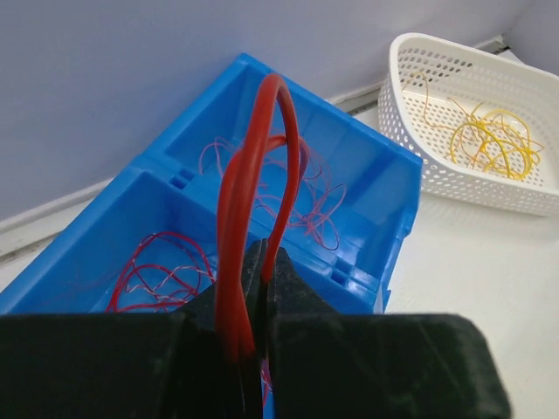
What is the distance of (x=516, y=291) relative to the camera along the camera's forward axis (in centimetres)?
43.2

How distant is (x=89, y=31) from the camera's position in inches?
8.79

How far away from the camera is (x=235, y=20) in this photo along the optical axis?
11.34 inches

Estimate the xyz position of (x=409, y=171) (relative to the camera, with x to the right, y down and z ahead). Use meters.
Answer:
(0.125, -0.042, 0.335)

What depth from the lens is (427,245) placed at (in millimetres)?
426

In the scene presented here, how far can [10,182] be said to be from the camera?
0.284 metres

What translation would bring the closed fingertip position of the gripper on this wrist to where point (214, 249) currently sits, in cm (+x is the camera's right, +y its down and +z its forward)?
(-5.3, 1.4, 14.9)

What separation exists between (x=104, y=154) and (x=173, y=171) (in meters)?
0.118

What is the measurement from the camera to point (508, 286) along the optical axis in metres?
0.432

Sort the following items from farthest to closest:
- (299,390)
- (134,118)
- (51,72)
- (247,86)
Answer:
(247,86) > (134,118) > (51,72) > (299,390)

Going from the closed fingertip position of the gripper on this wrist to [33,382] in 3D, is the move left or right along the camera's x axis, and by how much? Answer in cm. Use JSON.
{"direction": "left", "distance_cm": 1.6}

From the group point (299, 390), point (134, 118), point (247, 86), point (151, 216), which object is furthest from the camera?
point (247, 86)

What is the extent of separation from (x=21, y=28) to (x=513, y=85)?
63.4 centimetres

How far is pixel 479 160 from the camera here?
20.38 inches

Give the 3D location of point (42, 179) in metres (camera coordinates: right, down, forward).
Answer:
(-0.213, -0.031, 0.301)

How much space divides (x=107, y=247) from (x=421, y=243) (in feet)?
1.144

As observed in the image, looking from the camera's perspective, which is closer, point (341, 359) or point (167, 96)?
point (341, 359)

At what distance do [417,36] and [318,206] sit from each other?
0.957 feet

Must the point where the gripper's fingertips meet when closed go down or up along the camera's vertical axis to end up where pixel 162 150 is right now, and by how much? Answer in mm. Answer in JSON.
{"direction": "up", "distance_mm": 64}

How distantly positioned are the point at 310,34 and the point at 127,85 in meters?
0.200

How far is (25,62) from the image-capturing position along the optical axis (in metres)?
0.215

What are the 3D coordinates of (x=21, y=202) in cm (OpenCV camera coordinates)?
(-23.6, -1.1, 30.6)

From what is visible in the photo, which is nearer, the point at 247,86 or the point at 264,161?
the point at 247,86

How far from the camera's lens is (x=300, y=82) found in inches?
16.89

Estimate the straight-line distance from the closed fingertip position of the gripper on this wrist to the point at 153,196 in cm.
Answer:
15.3

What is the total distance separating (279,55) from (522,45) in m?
0.697

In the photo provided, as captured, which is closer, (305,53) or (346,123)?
(346,123)
